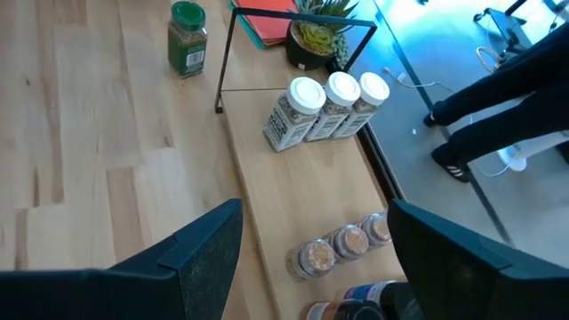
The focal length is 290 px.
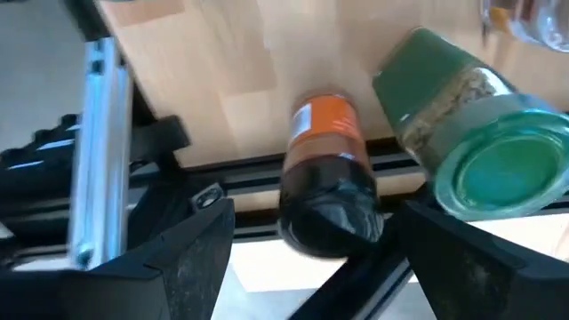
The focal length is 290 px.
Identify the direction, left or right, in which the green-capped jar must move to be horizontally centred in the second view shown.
left
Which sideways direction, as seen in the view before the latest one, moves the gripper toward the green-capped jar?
left
